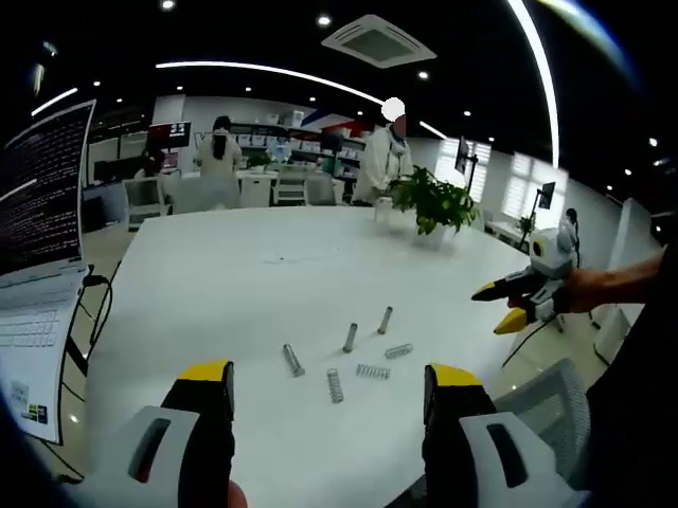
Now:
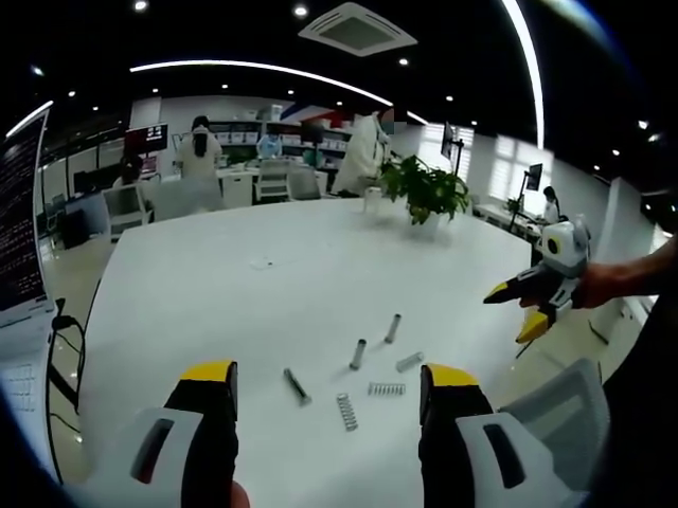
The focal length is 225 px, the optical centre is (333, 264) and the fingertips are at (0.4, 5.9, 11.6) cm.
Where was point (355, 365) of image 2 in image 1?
[347, 348]
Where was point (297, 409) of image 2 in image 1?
[290, 378]
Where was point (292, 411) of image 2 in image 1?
[286, 380]
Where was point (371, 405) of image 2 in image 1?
[358, 384]
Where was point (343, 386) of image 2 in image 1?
[334, 364]
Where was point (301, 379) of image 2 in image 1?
[297, 354]
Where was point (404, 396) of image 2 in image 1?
[389, 379]
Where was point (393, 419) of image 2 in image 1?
[378, 398]
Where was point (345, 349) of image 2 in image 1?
[340, 335]
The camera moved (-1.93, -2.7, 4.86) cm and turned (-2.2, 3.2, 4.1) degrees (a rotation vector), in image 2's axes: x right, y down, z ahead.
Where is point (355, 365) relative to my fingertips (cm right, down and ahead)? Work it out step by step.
Match in image 1: (347, 348)
Lens distortion: too large to triangulate
Depth by eye ≈ 30.5 cm
Right of the camera ≈ 3.3 cm
Down from the camera ≈ 14.9 cm
Offset = (right, down, depth) - fingertips = (3.3, 14.9, 30.5) - (0.4, 5.9, 11.6) = (2.9, 9.0, 18.9) cm
Would closing now pinch that exact spot? no
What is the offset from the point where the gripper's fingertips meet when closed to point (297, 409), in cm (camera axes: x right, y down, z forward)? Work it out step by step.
Match in image 1: (290, 378)
Lens distortion: too large to triangulate
Depth by eye ≈ 24.0 cm
Right of the camera ≈ -4.6 cm
Down from the camera ≈ 18.5 cm
Offset = (right, down, depth) - fingertips = (-4.6, 18.5, 24.0) - (0.4, 5.9, 11.6) = (-5.0, 12.6, 12.4) cm
Would closing now pinch that exact spot? no
